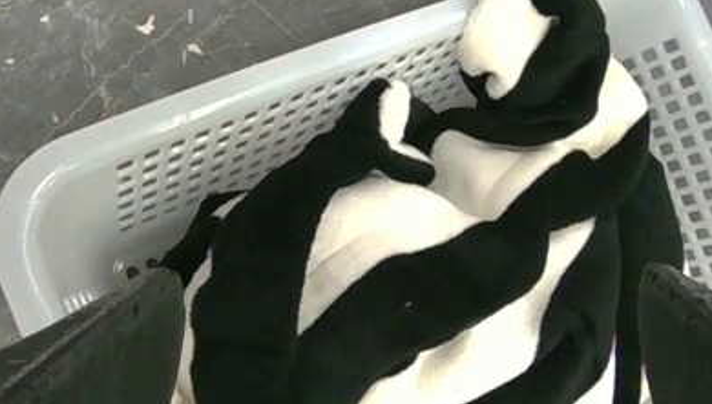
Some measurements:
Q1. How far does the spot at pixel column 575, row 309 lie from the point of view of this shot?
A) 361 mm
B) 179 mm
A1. A) 361 mm

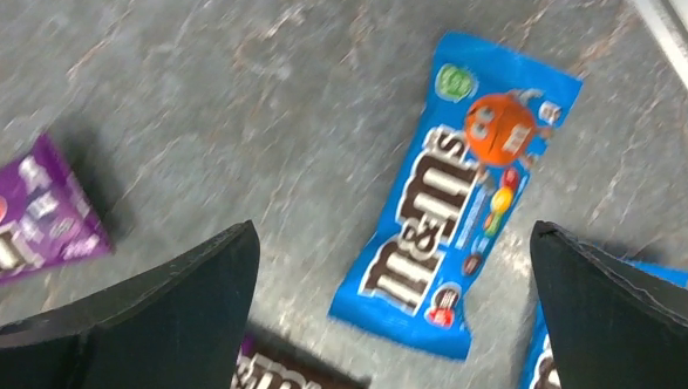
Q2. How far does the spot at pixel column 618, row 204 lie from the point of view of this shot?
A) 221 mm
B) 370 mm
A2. A) 221 mm

